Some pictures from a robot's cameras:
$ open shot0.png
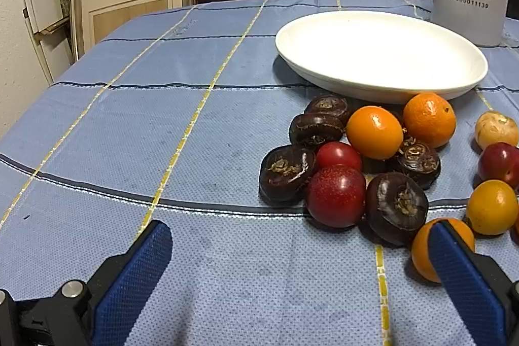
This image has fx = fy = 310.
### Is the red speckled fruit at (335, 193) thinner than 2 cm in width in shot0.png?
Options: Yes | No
No

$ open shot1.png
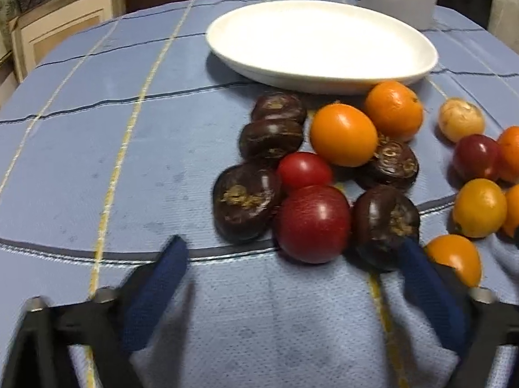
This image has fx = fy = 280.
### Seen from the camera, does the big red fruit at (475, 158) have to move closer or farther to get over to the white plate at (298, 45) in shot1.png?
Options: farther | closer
farther

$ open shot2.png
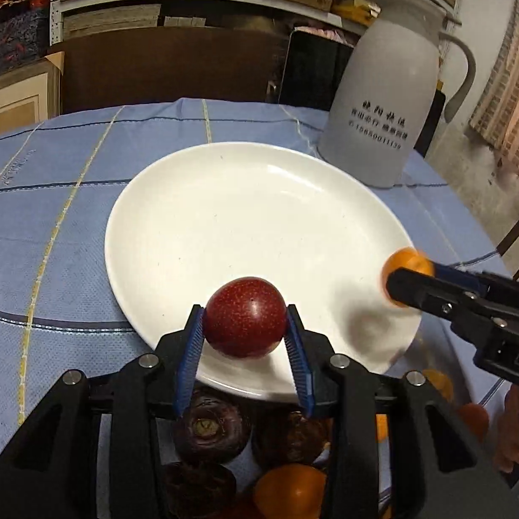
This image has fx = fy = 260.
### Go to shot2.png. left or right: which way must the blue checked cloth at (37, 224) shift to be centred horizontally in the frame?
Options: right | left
right

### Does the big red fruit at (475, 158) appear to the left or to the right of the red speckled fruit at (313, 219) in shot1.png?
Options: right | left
right

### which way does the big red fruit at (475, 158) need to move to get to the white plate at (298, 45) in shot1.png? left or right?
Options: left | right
left

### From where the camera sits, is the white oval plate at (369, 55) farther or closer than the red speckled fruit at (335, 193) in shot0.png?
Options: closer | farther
farther

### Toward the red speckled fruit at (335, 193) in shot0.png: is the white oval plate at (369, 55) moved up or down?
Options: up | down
down

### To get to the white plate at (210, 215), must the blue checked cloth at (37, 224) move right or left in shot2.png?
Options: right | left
right

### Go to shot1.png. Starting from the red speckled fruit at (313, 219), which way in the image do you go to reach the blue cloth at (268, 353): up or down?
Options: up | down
down

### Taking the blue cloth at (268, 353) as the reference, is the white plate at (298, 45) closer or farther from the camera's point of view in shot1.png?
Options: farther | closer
farther

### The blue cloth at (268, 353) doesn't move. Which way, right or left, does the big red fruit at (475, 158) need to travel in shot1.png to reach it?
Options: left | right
left

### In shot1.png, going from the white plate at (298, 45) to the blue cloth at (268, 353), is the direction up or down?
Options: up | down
down

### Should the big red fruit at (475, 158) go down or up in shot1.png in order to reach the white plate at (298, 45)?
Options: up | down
up

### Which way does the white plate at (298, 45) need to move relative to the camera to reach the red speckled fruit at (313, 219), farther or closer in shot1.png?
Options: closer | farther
closer

